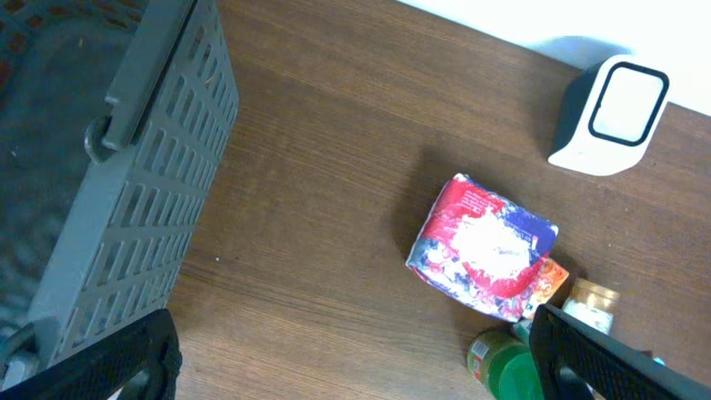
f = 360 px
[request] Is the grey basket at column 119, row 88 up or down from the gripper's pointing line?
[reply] up
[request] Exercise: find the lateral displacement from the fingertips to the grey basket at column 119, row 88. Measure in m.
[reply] 0.118 metres to the left
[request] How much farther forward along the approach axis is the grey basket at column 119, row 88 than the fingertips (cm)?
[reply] around 11.4 centimetres
